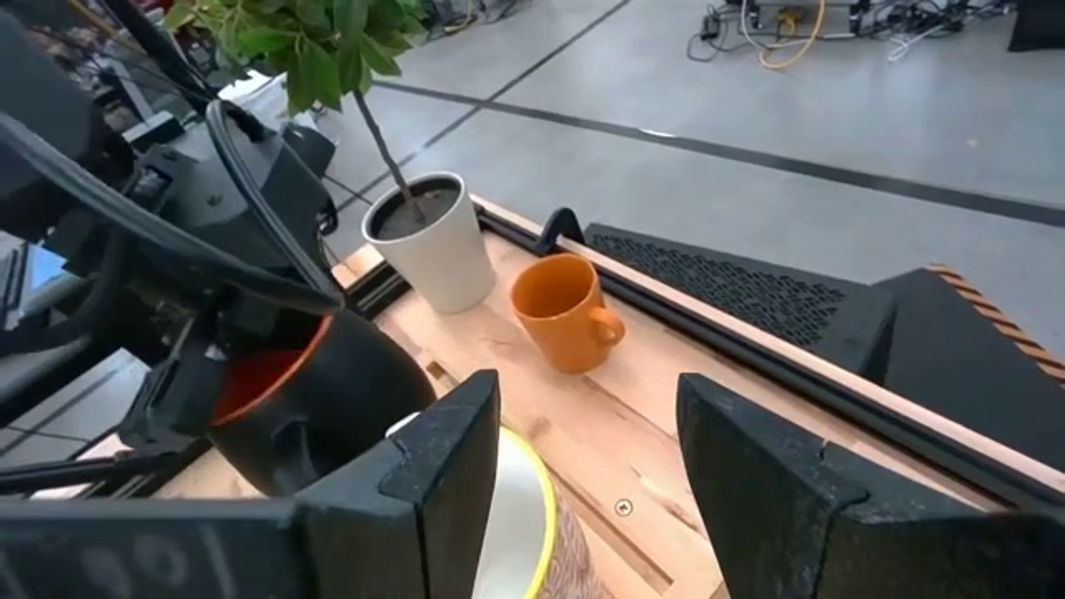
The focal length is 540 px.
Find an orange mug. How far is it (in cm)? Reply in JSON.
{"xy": [574, 330], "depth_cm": 51.2}
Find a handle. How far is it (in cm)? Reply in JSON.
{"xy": [608, 323], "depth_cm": 50.4}
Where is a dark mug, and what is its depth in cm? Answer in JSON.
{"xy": [308, 408], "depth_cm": 23.6}
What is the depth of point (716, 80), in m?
2.69
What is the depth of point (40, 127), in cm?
17.0
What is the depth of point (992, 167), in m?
1.73
